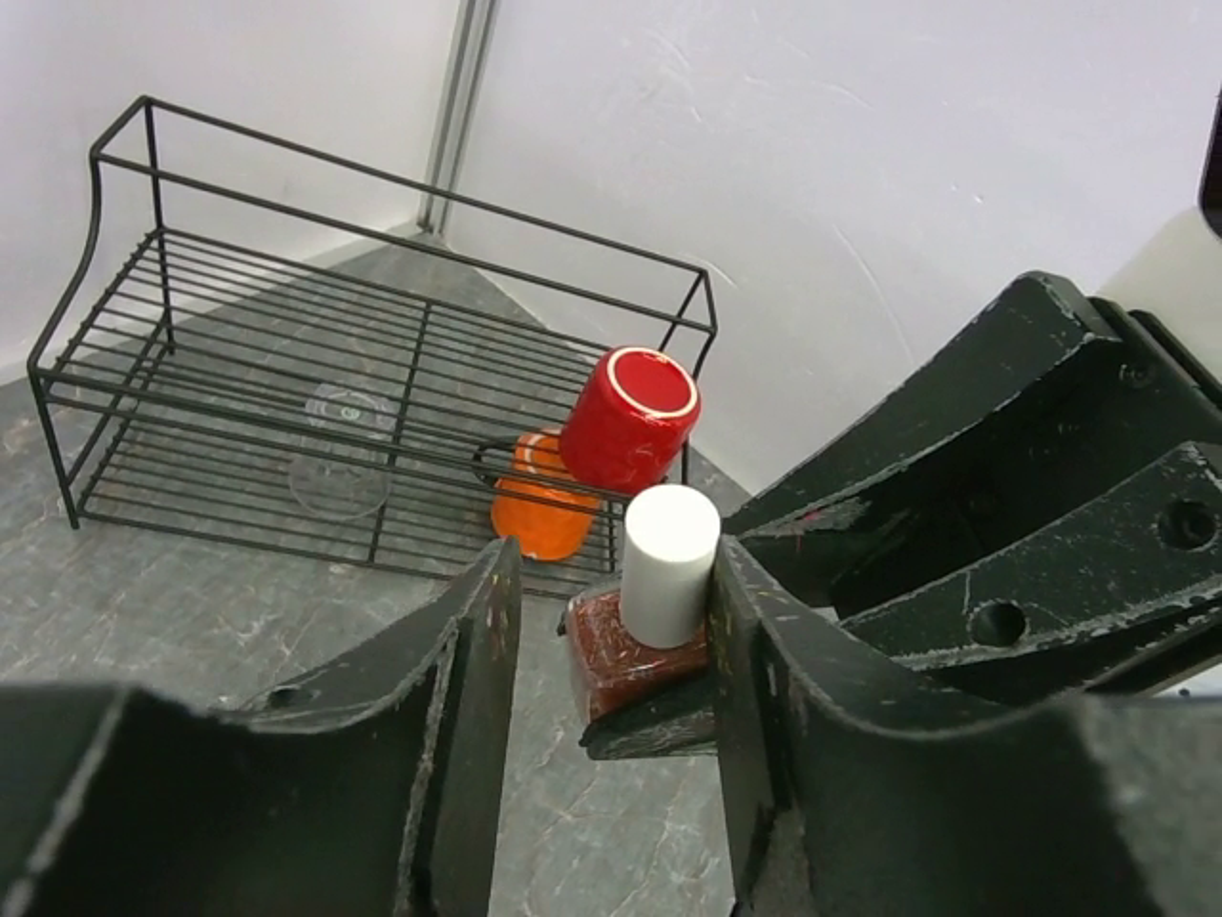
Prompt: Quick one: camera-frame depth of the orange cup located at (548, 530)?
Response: It's about 63.8 cm away.

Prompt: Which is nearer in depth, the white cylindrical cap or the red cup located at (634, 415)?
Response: The white cylindrical cap, I think.

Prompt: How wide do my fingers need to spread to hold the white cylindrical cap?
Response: Probably around 1.4 cm.

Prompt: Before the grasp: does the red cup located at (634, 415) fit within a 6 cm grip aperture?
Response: No.

